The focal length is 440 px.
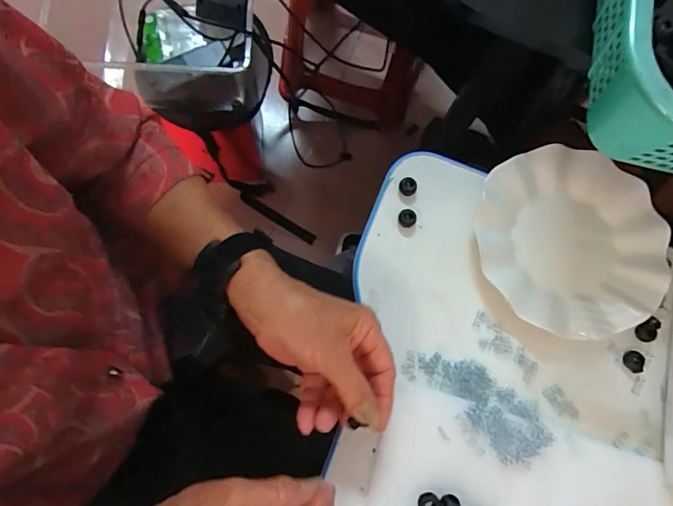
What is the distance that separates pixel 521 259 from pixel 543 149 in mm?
114

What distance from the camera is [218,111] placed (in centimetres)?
78.7

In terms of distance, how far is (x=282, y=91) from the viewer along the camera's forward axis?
1.174 meters

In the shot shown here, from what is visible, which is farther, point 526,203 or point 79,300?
point 526,203

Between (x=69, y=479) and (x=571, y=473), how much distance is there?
44.3cm

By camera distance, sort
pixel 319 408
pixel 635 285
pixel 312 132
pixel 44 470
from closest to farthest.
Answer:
pixel 319 408 → pixel 44 470 → pixel 635 285 → pixel 312 132

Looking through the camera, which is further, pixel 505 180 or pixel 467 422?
pixel 505 180

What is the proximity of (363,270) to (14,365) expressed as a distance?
284 mm

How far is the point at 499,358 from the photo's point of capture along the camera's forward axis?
40.9 centimetres

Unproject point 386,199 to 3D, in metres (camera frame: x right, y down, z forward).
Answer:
(0.050, -0.053, 0.437)

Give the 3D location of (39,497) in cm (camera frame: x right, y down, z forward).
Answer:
(-27.2, 22.4, 40.4)

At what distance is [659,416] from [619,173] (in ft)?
0.768

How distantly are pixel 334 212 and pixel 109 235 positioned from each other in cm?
101.0

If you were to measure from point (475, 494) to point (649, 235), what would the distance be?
0.973ft

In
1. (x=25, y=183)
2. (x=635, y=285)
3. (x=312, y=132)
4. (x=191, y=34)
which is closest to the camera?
(x=25, y=183)

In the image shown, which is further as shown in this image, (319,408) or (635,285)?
(635,285)

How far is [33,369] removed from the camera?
0.321m

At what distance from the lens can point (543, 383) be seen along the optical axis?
405mm

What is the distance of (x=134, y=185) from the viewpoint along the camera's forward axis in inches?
14.42

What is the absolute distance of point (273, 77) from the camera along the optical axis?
3.914 ft

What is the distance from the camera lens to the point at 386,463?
0.378 meters

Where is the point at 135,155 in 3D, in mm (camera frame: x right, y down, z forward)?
(-167, -81, 367)

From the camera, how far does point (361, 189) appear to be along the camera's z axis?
4.395 ft
